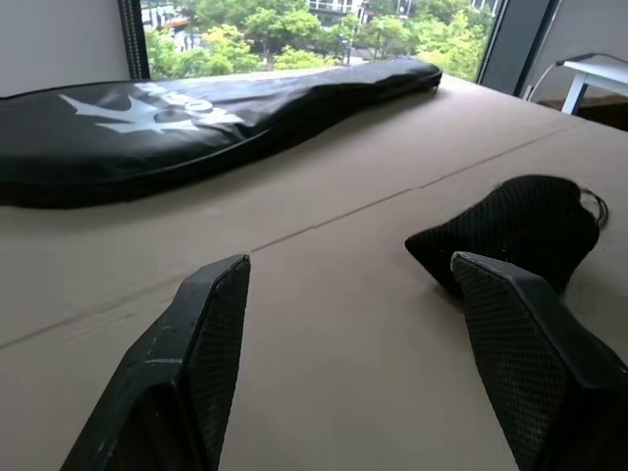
The spot at pixel (x=11, y=371) and the pouch at (x=520, y=231): distance? Roughly is fine.
27 centimeters

Which object lies further away from the lens, the spot at pixel (x=293, y=174) or the pouch at (x=520, y=231)?
the spot at pixel (x=293, y=174)

Estimate the camera's range to the spot at pixel (x=448, y=194). Roughly is fine.
36 centimeters

